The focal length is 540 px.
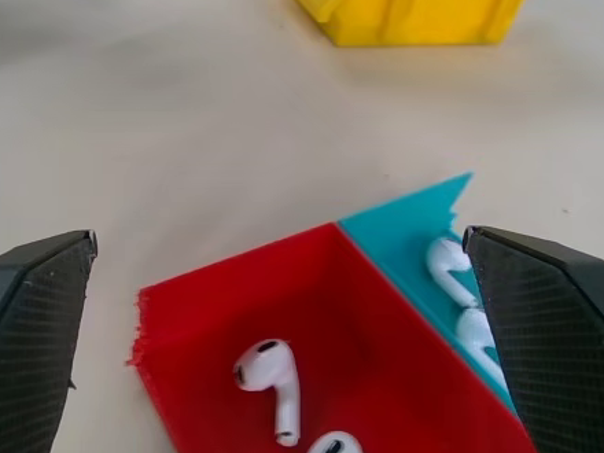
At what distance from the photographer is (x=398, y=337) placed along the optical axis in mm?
176

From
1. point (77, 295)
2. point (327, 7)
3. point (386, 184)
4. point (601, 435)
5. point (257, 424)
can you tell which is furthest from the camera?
point (327, 7)

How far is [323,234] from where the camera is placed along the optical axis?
184mm

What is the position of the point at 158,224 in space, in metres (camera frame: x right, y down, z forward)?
(-0.059, -0.001, 0.219)

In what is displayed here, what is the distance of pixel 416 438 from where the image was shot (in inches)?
6.69

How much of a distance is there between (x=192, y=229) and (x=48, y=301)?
0.470ft

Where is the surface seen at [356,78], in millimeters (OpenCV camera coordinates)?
(34, -94, 345)

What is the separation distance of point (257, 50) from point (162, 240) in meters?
0.18

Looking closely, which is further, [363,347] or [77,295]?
[363,347]

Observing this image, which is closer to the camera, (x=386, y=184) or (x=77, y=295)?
(x=77, y=295)

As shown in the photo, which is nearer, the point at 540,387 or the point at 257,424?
the point at 540,387

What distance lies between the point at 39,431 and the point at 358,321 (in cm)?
12.8

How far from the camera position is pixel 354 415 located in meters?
0.17

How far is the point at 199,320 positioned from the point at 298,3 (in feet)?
1.05

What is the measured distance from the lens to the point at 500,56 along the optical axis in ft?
1.36

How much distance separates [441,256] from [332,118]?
0.387 feet

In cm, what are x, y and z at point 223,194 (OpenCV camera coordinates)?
(-3.6, -1.5, 24.0)

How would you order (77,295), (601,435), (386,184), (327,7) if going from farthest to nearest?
(327,7) > (386,184) > (77,295) > (601,435)

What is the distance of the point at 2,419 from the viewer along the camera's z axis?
62 mm

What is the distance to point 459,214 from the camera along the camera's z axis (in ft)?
0.86

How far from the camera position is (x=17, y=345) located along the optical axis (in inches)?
2.62

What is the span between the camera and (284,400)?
164mm

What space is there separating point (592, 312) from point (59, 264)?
7.6 centimetres
